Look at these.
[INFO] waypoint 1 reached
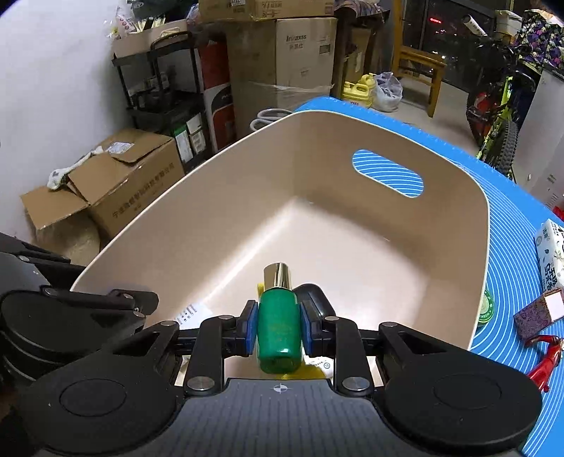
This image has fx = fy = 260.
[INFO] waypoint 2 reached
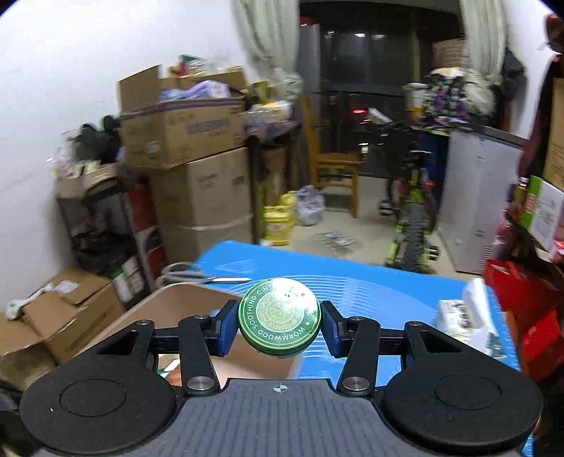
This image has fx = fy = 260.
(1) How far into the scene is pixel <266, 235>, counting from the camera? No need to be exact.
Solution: 154 cm.
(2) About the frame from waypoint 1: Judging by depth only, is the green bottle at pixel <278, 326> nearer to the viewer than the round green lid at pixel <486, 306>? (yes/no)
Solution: Yes.
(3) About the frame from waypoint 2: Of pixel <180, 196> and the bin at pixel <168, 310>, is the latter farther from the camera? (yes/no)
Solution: No.
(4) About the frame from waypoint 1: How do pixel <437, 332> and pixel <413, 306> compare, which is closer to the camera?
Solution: Pixel <437, 332>.
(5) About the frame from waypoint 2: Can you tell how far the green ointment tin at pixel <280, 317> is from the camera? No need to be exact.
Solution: 11 cm.
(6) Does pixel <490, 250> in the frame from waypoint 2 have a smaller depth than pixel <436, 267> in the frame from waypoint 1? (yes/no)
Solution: No.
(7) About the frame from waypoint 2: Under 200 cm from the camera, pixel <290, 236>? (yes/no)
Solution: Yes.
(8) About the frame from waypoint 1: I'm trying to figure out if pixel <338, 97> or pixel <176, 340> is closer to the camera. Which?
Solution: Pixel <176, 340>.
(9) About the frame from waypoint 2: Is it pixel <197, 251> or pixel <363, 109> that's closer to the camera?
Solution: Pixel <197, 251>.
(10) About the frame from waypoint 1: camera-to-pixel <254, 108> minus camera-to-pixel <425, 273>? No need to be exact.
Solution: 69 cm.
